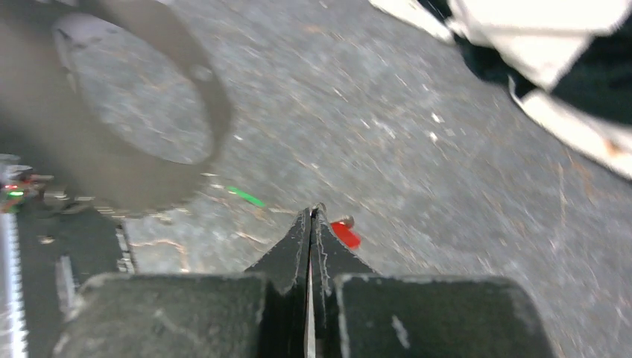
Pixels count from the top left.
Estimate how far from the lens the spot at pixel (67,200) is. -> It's about 37.5 centimeters away.
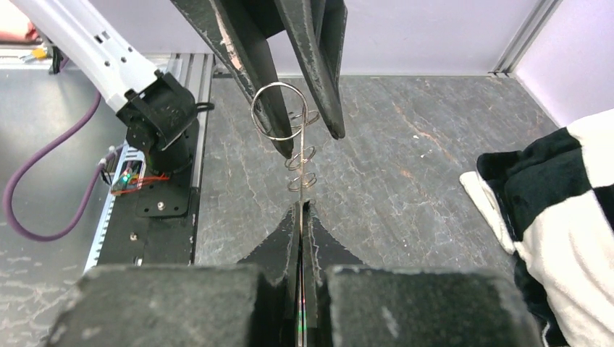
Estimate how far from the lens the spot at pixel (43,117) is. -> It's about 53.0 centimeters away.
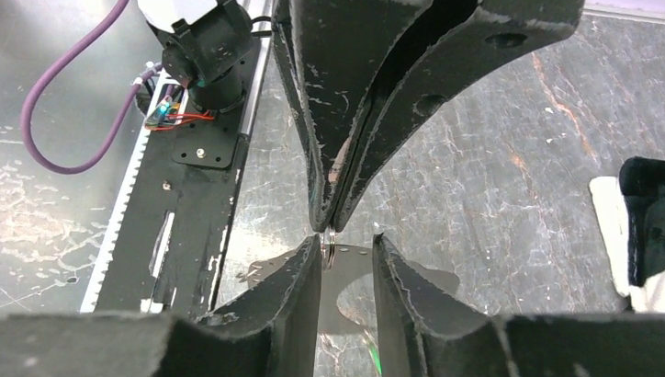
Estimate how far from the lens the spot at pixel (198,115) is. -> It's about 47.8 centimeters away.
